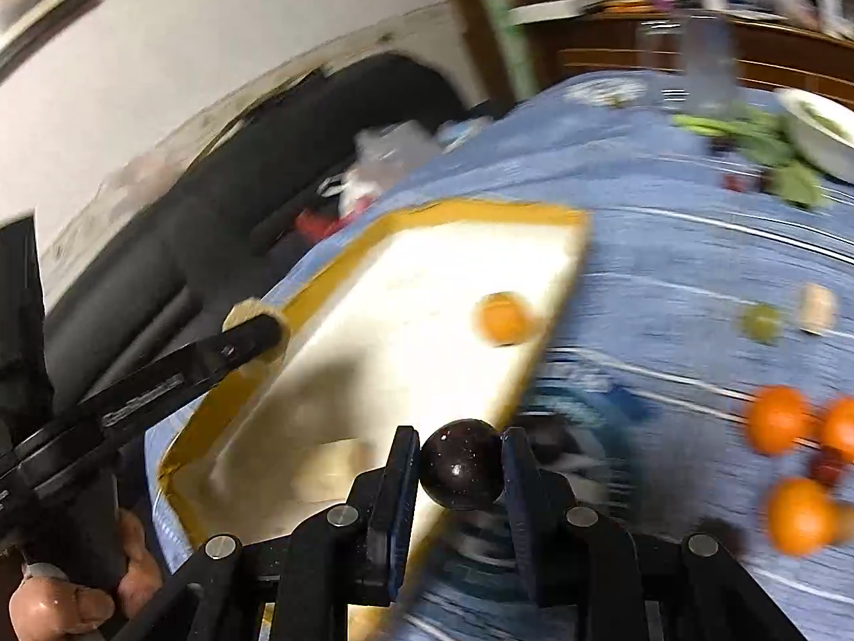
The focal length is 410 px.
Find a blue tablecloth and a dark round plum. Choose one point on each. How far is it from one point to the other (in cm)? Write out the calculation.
Blue tablecloth: at (694, 273), depth ≈ 23.8 cm
Dark round plum: at (462, 462), depth ≈ 11.3 cm
Difference in the image plane ≈ 17.7 cm
Depth difference = 23.8 − 11.3 = 12.5 cm
Total distance = √(difference in the image plane² + depth difference²) = √(17.7² + 12.5²) = 21.7 cm
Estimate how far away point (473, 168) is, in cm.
41.9
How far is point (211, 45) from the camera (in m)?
0.82
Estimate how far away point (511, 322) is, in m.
0.23
